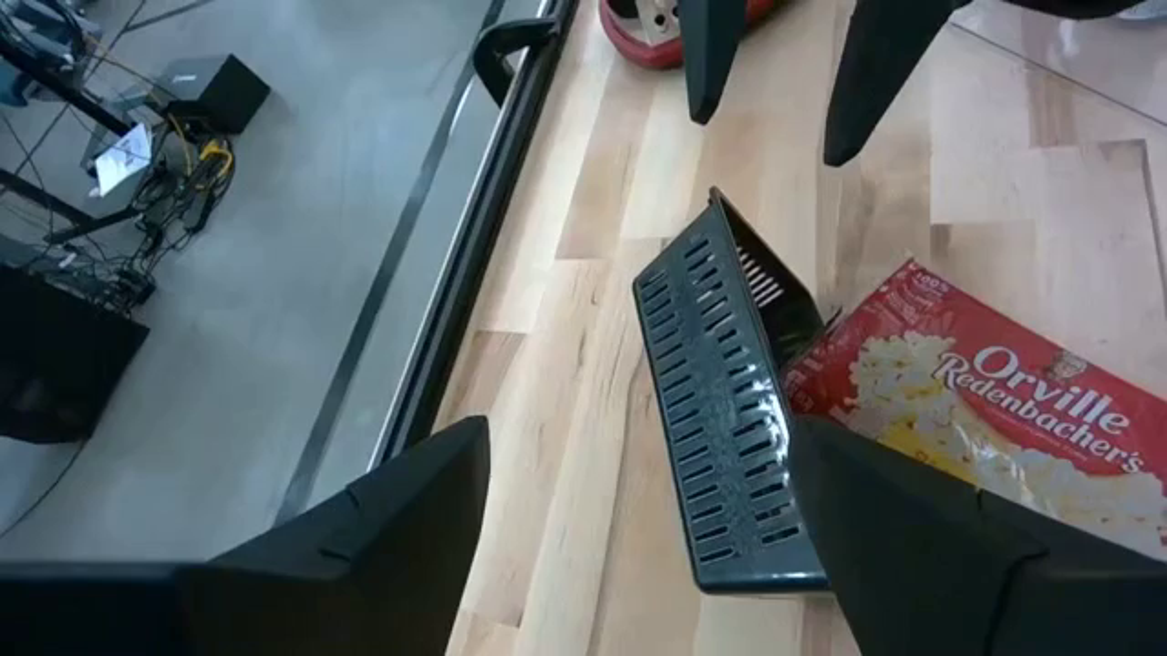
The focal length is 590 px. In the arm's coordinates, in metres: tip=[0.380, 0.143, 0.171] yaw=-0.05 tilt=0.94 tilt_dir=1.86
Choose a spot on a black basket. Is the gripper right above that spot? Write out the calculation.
Black basket: at (726, 310)
Going straight down, the gripper lands at: (747, 530)
Gap right in the image ≈ 0.004 m
Gap up in the image ≈ 0.073 m
Image right, in the arm's axes = (cos(yaw), sin(yaw)) = (cos(-0.05), sin(-0.05)) = (0.999, -0.050)
Image up, in the arm's axes = (-sin(yaw), cos(yaw)) = (0.050, 0.999)
Move = gap right × image right + gap up × image up = 0.004 × (0.999, -0.050) + 0.073 × (0.050, 0.999) = (0.008, 0.073) m
Target = tip + move = (0.380, 0.143) + (0.008, 0.073) = (0.388, 0.216) m
Distance to move = √(0.008² + 0.073²) = 0.073 m
Lined up (within 0.02 m)? 0.073 ≥ 0.02, so no
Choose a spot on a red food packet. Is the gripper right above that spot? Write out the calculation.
Red food packet: at (930, 372)
Going straight down, the gripper lands at: (747, 530)
Gap right in the image ≈ 0.072 m
Gap up in the image ≈ 0.067 m
Image right, in the arm's axes = (cos(yaw), sin(yaw)) = (cos(-0.05), sin(-0.05)) = (0.999, -0.050)
Image up, in the arm's axes = (-sin(yaw), cos(yaw)) = (0.050, 0.999)
Move = gap right × image right + gap up × image up = 0.072 × (0.999, -0.050) + 0.067 × (0.050, 0.999) = (0.075, 0.063) m
Target = tip + move = (0.380, 0.143) + (0.075, 0.063) = (0.455, 0.206) m
Distance to move = √(0.075² + 0.063²) = 0.098 m
Lined up (within 0.02 m)? 0.098 ≥ 0.02, so no
